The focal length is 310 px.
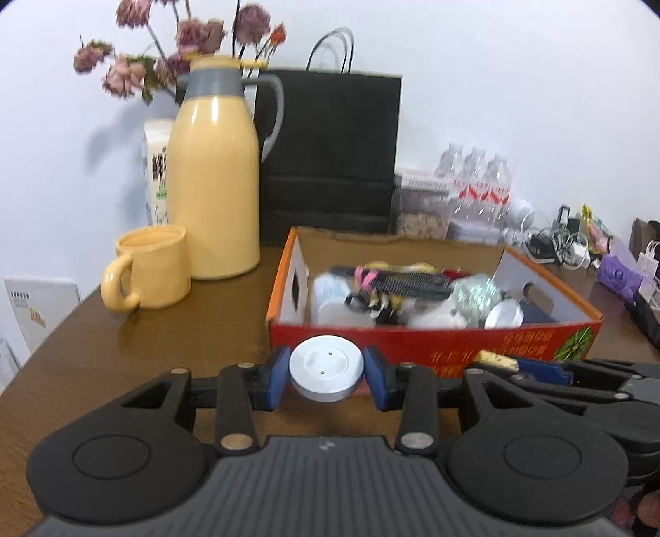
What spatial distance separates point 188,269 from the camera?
370 mm

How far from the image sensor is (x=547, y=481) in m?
0.038

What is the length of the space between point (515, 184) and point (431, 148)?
254 millimetres

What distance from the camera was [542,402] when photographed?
66 mm

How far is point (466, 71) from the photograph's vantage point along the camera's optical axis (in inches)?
21.27

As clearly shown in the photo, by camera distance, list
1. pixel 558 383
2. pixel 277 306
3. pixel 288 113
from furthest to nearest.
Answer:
pixel 288 113 → pixel 277 306 → pixel 558 383

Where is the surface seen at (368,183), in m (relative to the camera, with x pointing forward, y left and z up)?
(0.524, -0.071, 0.162)

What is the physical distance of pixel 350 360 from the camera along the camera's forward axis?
0.141m

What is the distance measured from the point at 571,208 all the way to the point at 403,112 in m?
0.592

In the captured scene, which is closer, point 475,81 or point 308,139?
point 308,139

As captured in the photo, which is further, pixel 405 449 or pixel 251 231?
pixel 251 231

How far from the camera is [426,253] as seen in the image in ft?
1.390

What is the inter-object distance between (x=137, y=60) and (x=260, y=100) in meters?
0.242

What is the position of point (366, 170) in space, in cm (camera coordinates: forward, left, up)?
(51.6, -6.8, 18.4)

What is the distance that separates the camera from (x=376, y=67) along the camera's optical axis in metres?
0.536

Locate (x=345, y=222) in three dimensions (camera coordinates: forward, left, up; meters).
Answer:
(0.549, -0.030, 0.095)

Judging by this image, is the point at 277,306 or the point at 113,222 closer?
the point at 277,306

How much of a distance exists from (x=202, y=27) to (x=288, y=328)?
0.436 metres

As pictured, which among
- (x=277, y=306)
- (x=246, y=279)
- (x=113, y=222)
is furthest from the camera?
(x=113, y=222)

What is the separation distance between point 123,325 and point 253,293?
0.552 feet

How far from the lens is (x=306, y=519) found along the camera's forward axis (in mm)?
38

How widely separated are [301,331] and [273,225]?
1.234ft

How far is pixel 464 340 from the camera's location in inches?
8.26
